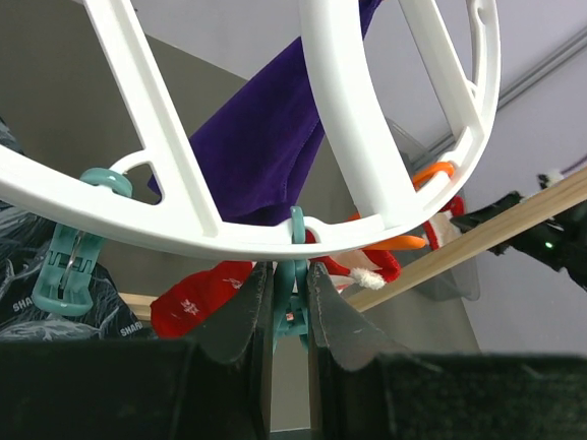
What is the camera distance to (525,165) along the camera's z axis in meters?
1.018

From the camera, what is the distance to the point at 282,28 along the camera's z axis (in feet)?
2.678

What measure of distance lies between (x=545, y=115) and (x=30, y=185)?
116.7 cm

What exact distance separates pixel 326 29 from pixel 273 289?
0.095 metres

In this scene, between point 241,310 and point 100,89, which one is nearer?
point 241,310

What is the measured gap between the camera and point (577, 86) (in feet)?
3.095

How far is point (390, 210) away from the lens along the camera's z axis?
0.517ft

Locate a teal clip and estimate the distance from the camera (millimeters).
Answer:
(291, 281), 134 millimeters

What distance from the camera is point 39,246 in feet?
1.170

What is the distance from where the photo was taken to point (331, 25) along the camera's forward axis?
0.145 m

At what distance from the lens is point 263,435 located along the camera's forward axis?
94mm

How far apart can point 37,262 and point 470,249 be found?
438mm

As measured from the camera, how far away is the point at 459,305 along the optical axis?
939 mm

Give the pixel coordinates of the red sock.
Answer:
(196, 296)

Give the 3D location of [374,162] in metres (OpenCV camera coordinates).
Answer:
(0.031, -0.022, 0.154)

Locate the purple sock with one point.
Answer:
[263,142]

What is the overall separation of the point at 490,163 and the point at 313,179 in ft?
1.802

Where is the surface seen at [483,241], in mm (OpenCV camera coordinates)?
(206, 23, 431)

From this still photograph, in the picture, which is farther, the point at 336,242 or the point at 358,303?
the point at 358,303

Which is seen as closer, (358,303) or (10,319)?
(10,319)
